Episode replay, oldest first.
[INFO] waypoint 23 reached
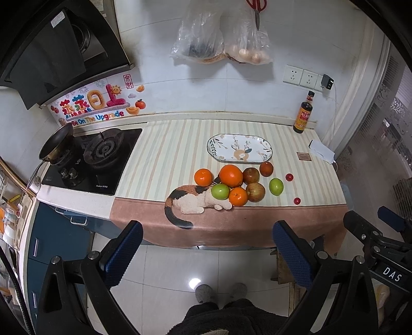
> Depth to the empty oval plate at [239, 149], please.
66.8 cm
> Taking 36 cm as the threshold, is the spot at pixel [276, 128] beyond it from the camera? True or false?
true
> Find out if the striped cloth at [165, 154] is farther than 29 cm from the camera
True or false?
true
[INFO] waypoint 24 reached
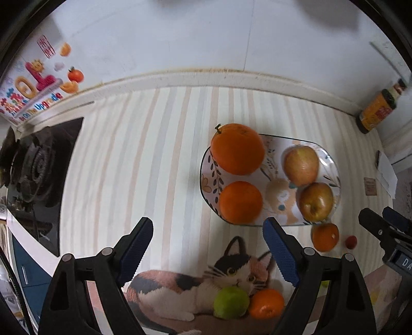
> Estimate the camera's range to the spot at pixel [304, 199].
21.3 cm
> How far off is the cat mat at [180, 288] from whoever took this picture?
22.5 cm
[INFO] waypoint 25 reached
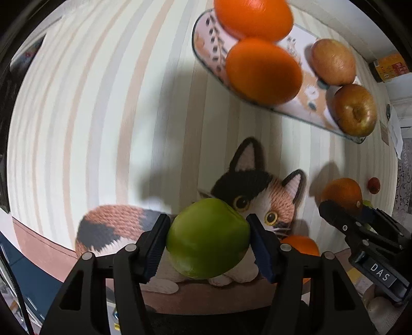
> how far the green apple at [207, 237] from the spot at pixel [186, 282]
10.8 cm
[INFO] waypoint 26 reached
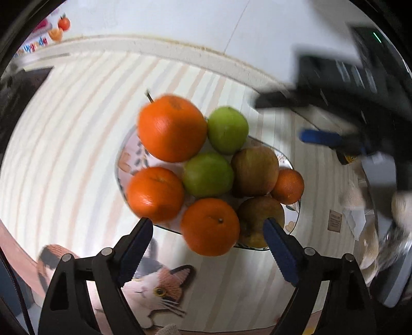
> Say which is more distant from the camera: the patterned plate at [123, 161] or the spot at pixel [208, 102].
the spot at pixel [208, 102]
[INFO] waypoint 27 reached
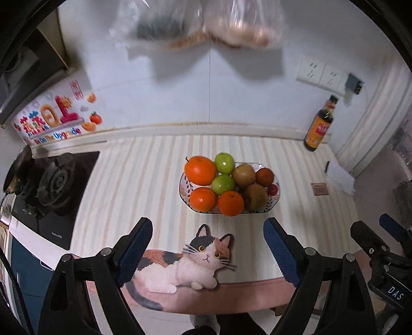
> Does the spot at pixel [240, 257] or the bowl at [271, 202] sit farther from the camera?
the bowl at [271, 202]
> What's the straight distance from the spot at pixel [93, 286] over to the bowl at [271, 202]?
56.4 cm
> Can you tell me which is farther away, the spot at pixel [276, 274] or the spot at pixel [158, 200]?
the spot at pixel [158, 200]
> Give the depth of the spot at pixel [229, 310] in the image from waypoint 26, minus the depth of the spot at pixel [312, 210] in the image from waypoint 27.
-21.6 cm
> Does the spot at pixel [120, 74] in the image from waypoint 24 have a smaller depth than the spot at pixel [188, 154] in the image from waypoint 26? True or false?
false
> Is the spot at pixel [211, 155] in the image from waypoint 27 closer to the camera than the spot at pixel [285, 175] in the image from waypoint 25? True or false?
false
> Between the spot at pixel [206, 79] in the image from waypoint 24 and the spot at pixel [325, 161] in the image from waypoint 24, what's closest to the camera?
the spot at pixel [325, 161] in the image from waypoint 24
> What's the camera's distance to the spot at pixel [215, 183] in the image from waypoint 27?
39.4 cm
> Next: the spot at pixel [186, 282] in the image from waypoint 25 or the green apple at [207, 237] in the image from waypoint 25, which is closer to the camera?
the green apple at [207, 237] in the image from waypoint 25
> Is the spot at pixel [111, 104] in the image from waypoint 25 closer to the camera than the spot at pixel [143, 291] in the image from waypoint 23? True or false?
true
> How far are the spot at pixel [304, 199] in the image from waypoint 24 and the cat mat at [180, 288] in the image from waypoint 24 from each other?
25.9 cm
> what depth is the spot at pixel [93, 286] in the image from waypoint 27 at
26.9 cm
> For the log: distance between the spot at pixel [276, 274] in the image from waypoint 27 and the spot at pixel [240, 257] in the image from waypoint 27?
11.0 cm
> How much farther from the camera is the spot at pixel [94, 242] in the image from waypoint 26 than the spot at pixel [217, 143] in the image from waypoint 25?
2.3 cm
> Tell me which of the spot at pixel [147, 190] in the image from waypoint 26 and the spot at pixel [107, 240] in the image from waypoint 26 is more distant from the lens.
the spot at pixel [107, 240] in the image from waypoint 26
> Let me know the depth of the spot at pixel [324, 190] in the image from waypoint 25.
13.4 cm
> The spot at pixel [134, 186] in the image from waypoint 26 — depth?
14.6 cm
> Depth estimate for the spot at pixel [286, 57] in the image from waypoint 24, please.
23.3 cm
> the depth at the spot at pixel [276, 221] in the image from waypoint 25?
15.5 cm
